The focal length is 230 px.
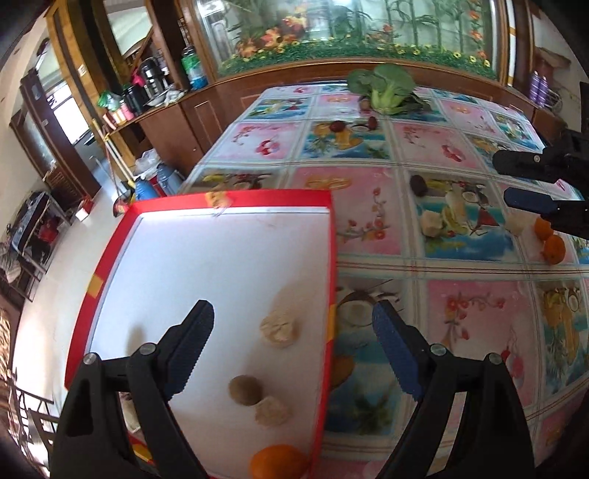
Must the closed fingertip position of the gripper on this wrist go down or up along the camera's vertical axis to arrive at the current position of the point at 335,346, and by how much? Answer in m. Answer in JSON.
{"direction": "down", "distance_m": 0.041}

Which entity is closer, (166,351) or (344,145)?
(166,351)

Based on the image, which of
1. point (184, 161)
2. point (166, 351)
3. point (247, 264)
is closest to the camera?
point (166, 351)

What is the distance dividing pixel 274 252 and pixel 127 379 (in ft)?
0.53

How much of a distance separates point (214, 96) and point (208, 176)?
1.20 m

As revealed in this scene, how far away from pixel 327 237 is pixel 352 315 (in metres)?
0.07

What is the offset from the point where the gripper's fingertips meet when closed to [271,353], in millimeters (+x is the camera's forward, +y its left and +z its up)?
(21, 15, -46)

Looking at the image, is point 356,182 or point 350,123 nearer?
point 356,182

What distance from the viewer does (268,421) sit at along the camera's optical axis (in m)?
0.11

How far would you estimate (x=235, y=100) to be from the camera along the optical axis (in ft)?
3.79

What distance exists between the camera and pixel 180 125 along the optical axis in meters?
1.16

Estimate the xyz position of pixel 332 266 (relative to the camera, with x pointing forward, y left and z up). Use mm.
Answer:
(161, -29, -17)

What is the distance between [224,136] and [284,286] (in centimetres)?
32.0

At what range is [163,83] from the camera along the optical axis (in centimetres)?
111.7

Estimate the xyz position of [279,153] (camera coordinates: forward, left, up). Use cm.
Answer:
(31.4, 1.8, 13.1)

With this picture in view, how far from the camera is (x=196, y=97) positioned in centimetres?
107.3

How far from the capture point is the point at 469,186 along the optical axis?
0.699 ft

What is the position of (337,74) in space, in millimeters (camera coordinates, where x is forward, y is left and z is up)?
(929, -238, 883)

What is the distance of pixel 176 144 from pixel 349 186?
4.862 feet

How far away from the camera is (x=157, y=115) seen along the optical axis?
3.569 feet

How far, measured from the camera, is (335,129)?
1.064 feet

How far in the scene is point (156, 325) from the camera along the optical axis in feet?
0.57

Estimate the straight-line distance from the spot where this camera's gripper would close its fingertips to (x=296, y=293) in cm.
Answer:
4.7

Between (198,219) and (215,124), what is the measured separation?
4.300 feet

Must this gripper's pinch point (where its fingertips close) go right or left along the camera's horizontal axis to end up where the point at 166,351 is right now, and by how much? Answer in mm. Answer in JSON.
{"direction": "left", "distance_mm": 45}

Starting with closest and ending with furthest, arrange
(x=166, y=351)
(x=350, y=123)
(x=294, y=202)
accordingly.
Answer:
1. (x=166, y=351)
2. (x=294, y=202)
3. (x=350, y=123)
